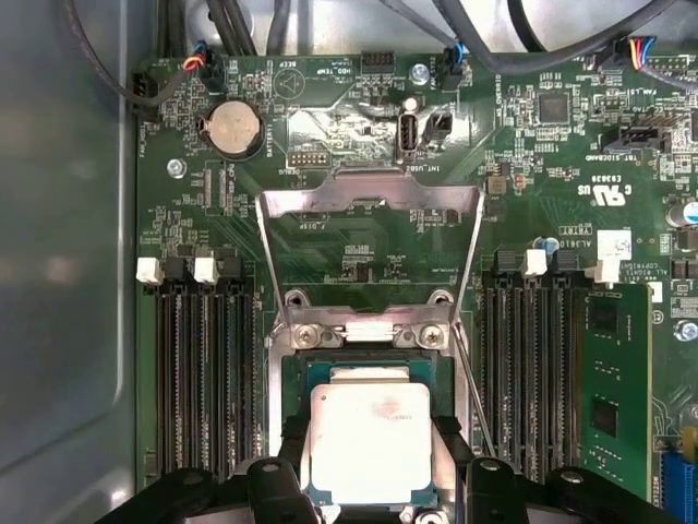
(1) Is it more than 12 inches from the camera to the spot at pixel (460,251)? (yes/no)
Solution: No.
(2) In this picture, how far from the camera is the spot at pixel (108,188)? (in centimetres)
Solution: 15.5 centimetres.
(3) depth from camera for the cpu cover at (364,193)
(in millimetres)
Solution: 164 millimetres.
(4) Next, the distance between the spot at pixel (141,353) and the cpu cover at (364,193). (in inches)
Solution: 4.1 inches.
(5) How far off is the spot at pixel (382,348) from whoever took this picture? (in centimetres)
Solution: 16.2 centimetres.
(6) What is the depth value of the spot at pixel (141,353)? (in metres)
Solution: 0.165 metres.
